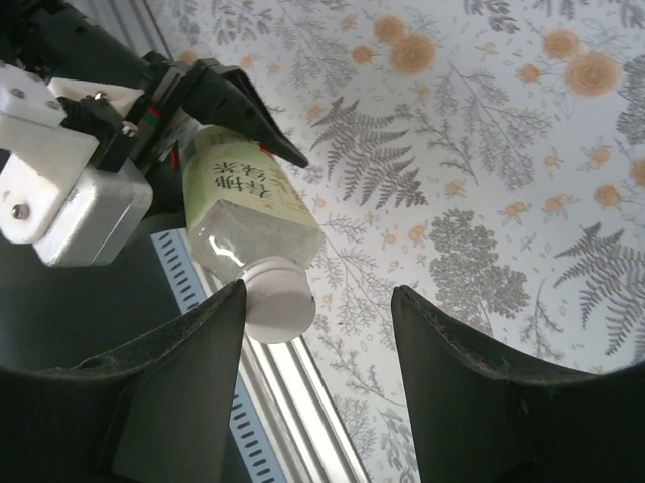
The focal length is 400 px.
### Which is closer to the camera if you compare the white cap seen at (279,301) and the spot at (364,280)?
white cap seen at (279,301)

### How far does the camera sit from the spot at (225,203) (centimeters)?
17.1

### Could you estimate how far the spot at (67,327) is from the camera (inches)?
21.8

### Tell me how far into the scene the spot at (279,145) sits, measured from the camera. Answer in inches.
9.9

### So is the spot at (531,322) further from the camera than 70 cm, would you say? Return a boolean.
false

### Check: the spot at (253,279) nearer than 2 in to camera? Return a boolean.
false

